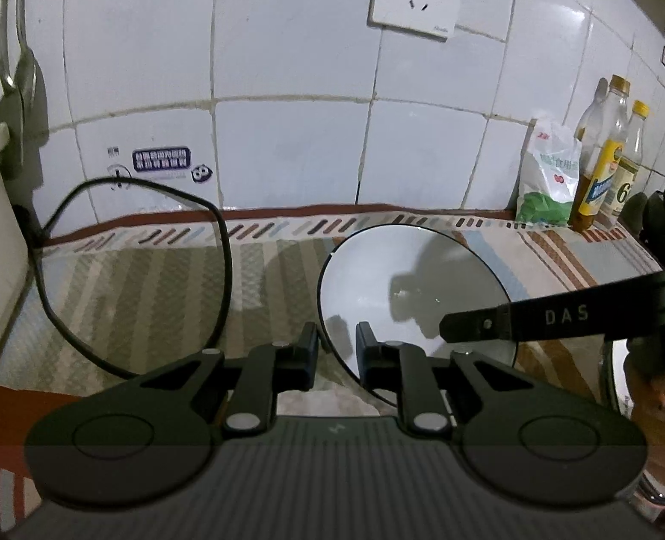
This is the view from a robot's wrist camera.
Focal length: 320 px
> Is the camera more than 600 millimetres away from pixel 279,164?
No.
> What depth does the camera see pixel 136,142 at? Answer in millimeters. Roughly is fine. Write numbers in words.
Two hundred forty-seven millimetres.
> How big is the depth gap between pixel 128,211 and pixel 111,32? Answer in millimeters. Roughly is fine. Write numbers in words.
One hundred twenty-three millimetres.
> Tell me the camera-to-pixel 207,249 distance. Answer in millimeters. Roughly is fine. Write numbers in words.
Two hundred seventy-nine millimetres.
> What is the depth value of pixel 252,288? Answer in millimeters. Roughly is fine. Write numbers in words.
Two hundred fifty-four millimetres.
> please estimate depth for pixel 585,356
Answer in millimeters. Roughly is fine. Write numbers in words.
Two hundred nineteen millimetres.
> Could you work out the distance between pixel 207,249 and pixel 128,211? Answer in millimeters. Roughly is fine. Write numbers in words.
One hundred fourteen millimetres.
